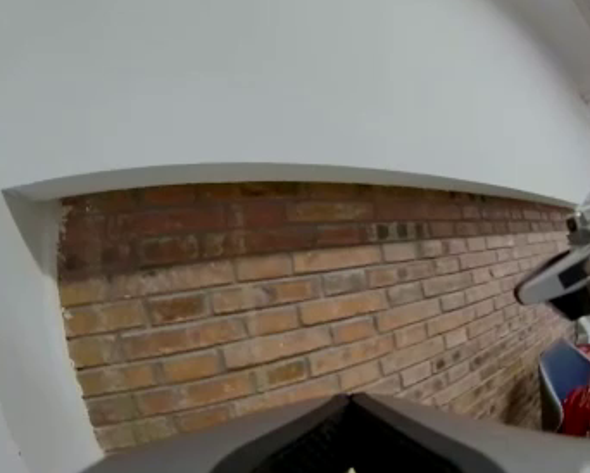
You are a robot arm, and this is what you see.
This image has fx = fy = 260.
Point (238, 121) to point (333, 33), how far, in cm? Tell me briefly.
Answer: About 33.7 cm.
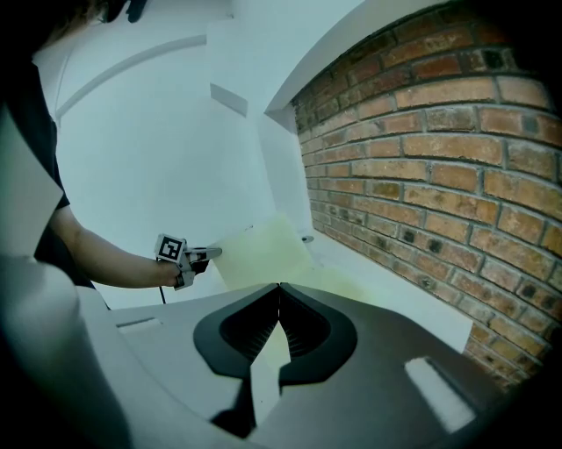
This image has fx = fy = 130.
Point (171, 271) to point (291, 128), how far, in cm? Tell me briefly.
Answer: About 76.3 cm.
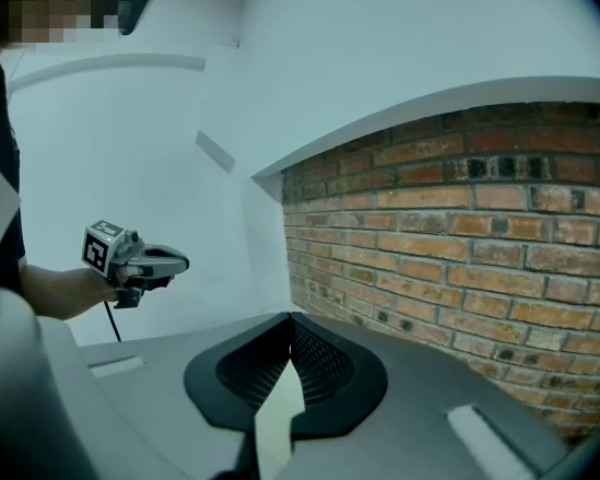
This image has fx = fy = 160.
Point (266, 116) to point (272, 287), how far, in cm? Tell me briefly.
Answer: About 76.7 cm.
